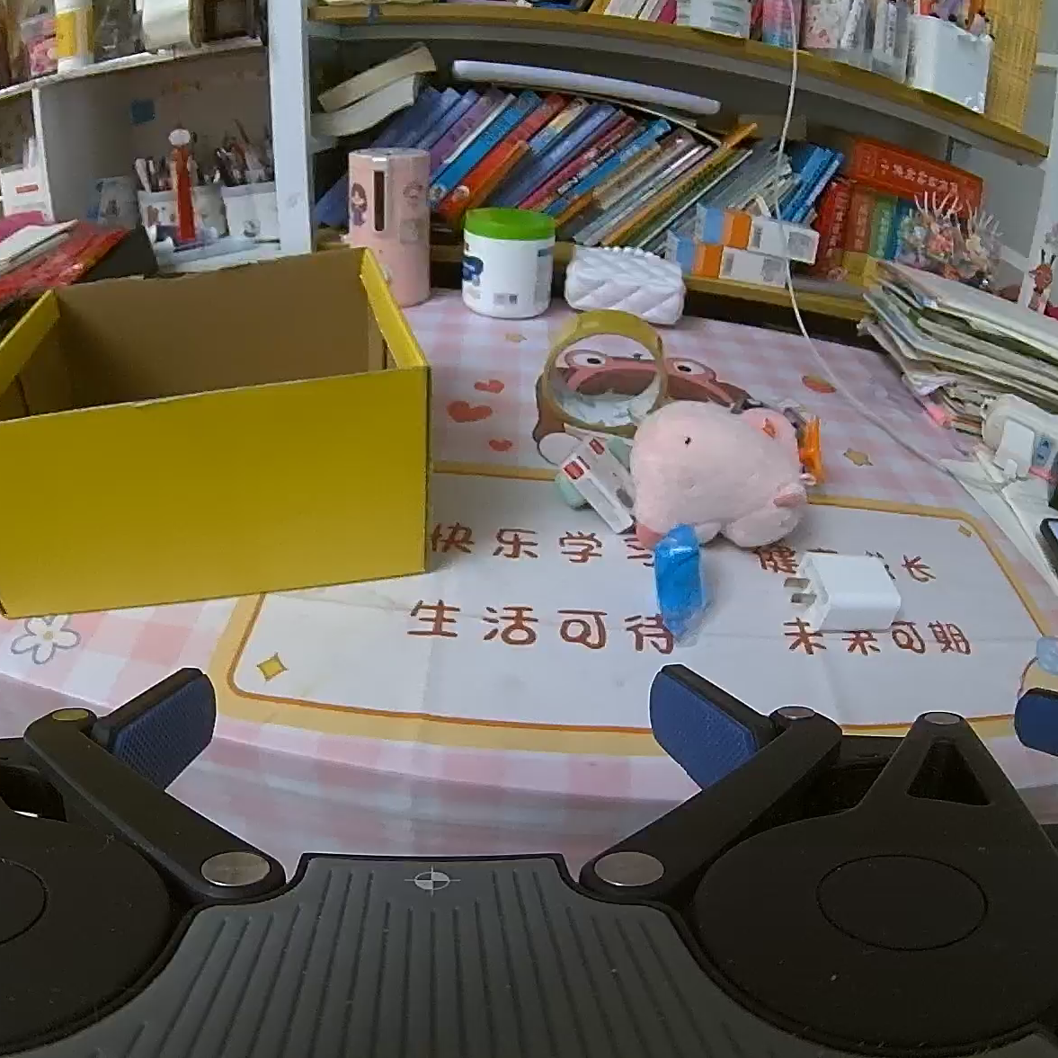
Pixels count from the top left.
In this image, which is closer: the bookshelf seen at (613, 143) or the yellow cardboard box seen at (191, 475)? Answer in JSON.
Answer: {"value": "yellow cardboard box"}
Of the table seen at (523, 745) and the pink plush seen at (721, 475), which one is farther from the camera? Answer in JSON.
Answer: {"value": "pink plush"}
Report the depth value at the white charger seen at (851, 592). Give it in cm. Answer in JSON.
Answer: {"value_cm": 30.8}
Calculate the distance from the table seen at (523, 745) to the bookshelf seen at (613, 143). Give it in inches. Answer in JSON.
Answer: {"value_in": 27.4}
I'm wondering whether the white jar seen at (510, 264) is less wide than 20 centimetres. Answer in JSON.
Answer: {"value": true}
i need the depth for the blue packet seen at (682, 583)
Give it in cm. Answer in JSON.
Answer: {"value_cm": 31.4}
